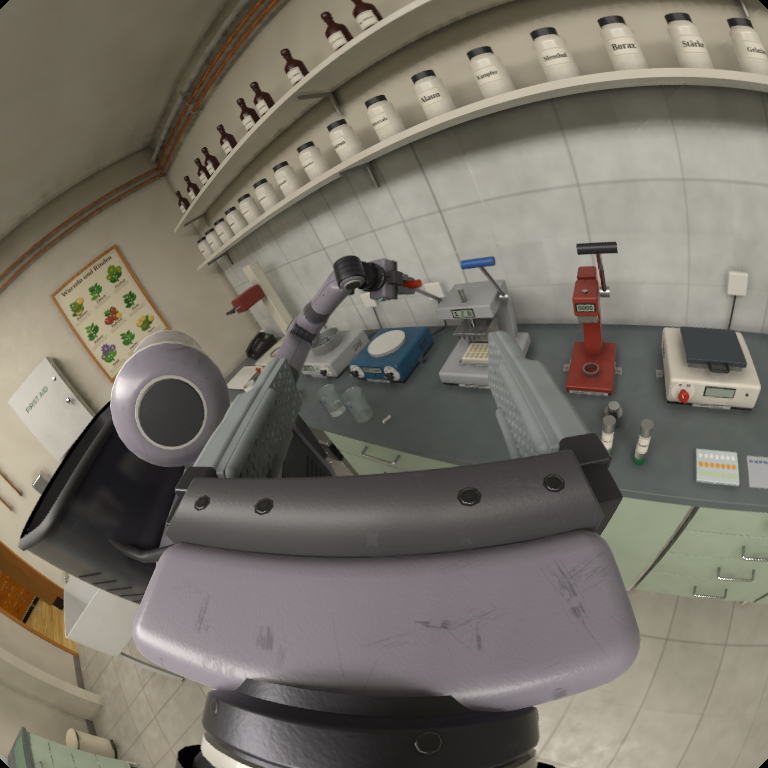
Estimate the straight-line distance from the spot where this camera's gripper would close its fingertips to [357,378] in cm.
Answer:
111.0

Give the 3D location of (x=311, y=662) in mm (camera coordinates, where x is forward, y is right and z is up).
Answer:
(35, -11, -41)

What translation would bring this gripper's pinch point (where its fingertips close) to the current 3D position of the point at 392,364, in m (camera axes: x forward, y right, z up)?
(0.916, 0.026, 0.058)

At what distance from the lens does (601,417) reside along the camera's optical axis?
2.120ft

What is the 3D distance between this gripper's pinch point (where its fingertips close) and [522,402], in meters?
0.072

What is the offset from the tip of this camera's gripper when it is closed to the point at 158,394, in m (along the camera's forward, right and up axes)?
(0.096, -0.211, -0.017)

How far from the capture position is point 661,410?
1.850 feet

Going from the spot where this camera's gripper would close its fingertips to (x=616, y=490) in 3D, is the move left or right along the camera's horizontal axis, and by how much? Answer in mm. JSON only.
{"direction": "right", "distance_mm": 54}

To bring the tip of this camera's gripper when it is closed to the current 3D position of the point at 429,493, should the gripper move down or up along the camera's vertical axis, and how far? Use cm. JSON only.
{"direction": "down", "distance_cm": 2.8}

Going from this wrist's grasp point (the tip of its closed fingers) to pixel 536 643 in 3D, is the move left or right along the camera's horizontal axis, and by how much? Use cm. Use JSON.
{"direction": "right", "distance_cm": 1.9}

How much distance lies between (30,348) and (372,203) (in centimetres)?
201.4

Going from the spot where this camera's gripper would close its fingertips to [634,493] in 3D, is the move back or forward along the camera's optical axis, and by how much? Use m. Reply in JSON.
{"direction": "forward", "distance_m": 0.329}

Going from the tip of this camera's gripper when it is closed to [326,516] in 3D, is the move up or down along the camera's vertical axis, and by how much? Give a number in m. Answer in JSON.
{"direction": "down", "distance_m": 0.033}

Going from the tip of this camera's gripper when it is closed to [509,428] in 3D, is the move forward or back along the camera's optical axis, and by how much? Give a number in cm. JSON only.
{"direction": "back", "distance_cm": 3.5}

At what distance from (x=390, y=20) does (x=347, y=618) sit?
0.926 metres

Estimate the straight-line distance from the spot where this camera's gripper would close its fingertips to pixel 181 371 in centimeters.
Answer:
22.3

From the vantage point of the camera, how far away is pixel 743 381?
39.6 centimetres

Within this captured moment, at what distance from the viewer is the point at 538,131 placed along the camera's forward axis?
0.589 metres

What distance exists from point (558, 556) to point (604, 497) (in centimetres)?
2.9

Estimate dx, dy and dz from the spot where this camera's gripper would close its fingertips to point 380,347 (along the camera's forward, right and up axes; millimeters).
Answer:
(1017, -15, 126)
